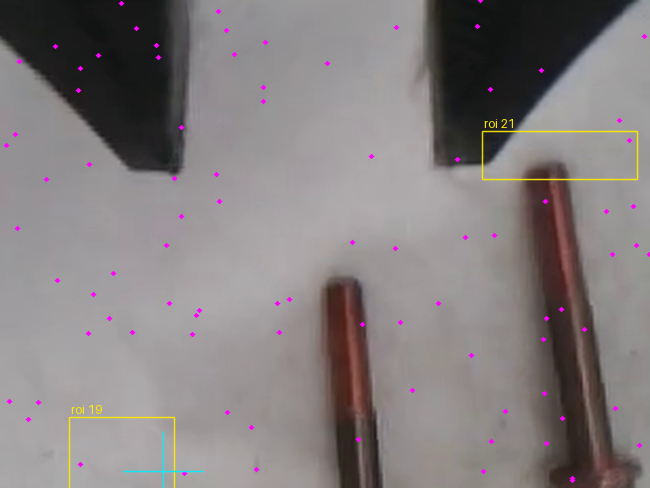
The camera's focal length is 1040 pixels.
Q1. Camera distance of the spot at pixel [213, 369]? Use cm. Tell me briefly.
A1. That's 24.2 cm.

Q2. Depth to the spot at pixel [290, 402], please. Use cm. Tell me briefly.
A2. That's 23.9 cm.

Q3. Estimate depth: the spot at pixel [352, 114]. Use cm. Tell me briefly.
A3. That's 23.5 cm.

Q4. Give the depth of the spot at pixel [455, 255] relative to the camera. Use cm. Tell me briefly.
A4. I'd estimate 23.2 cm.

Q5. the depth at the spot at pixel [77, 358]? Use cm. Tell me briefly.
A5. About 24.7 cm.

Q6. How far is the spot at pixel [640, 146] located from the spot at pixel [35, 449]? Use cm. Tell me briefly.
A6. It's about 15.6 cm.

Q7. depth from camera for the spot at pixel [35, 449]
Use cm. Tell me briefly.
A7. The depth is 25.0 cm.

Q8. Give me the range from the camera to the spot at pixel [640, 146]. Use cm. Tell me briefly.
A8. Somewhere near 22.5 cm.

